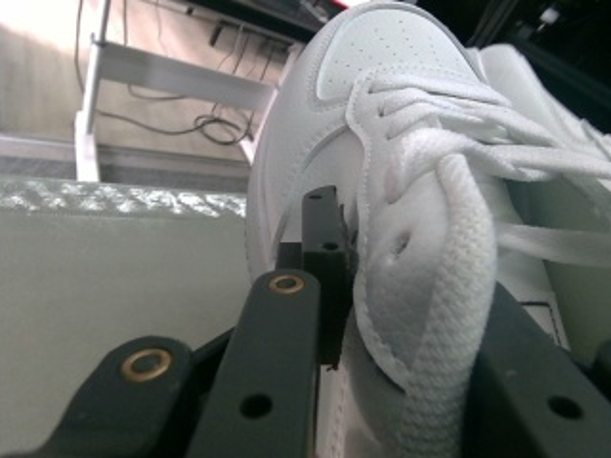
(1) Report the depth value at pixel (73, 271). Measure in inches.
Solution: 8.9
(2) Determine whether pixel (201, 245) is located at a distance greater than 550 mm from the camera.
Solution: No
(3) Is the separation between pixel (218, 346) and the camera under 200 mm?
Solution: Yes
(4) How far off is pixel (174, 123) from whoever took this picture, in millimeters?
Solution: 2044
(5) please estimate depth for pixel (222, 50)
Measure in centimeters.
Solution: 265.1
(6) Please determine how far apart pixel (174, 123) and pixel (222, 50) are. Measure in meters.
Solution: 0.872
